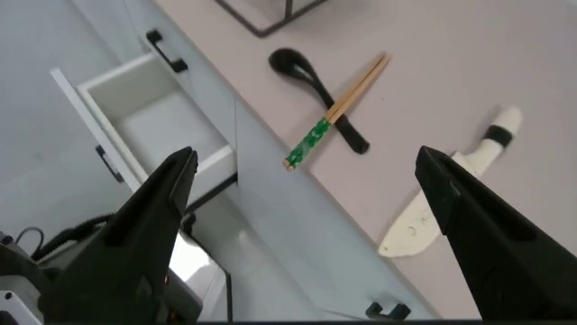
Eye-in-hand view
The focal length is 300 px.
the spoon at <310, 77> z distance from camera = 34.5 centimetres
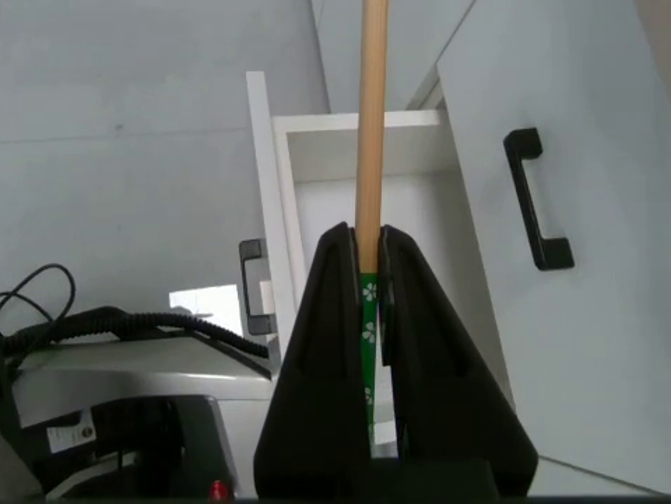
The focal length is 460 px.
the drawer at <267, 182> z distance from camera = 40.8 centimetres
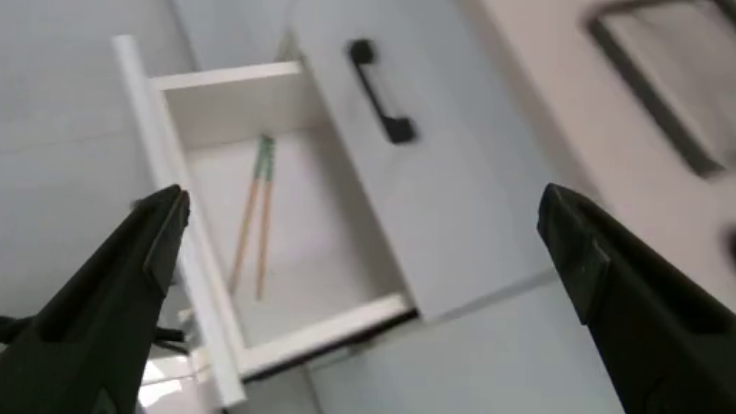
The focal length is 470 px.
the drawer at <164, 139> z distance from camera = 42.8 centimetres
